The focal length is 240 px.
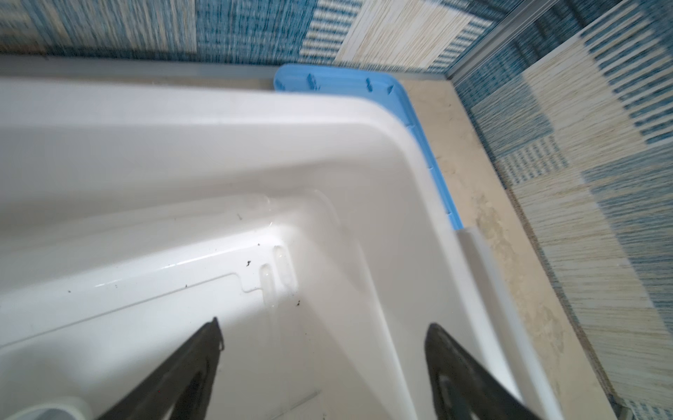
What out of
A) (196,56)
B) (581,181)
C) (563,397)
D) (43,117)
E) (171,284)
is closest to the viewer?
(43,117)

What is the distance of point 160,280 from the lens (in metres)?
0.195

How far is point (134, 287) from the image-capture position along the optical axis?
0.187m

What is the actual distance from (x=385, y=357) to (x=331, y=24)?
0.375 meters

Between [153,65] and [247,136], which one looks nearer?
[247,136]

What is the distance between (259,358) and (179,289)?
0.089 m

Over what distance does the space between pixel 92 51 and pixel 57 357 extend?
0.868ft

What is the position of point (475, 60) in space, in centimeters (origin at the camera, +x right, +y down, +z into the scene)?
(33.9, -29.6, 52.1)

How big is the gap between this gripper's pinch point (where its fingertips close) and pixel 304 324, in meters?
0.155

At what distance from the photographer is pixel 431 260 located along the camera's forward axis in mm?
114

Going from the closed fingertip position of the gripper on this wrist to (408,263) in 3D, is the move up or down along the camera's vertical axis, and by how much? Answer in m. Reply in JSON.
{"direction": "up", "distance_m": 0.021}

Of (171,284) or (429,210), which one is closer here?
(429,210)

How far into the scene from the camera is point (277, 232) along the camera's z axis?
0.802ft

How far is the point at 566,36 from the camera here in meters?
0.421

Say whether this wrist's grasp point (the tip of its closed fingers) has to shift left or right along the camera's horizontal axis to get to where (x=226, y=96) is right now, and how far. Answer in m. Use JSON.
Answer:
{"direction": "left", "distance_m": 0.035}

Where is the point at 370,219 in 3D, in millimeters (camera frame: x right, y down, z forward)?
(29, 9, 144)

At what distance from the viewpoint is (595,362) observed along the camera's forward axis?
1.548 feet

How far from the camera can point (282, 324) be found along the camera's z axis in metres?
0.226

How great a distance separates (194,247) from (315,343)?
0.469 feet

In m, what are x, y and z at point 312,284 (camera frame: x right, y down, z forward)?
(-0.010, 0.070, 0.217)

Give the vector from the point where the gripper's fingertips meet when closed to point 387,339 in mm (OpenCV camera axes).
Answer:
(41, 29, 52)

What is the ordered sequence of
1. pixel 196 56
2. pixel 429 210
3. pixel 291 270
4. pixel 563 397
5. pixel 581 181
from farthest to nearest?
pixel 581 181, pixel 563 397, pixel 196 56, pixel 291 270, pixel 429 210

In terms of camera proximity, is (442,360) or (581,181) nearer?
(442,360)

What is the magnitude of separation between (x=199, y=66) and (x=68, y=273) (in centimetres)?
24.1

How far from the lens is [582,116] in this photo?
42.5 centimetres

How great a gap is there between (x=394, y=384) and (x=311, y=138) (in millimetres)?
147

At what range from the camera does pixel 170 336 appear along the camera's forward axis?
187mm
